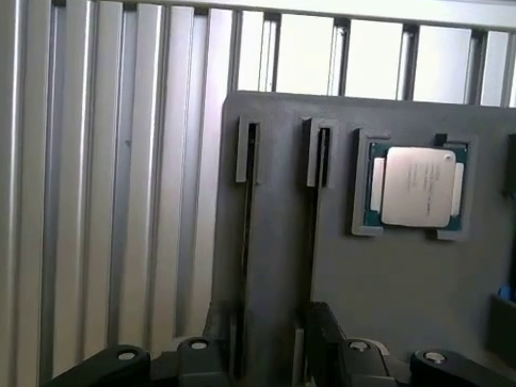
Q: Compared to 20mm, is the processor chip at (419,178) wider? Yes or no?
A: yes
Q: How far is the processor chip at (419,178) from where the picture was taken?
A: 22.3cm or so.
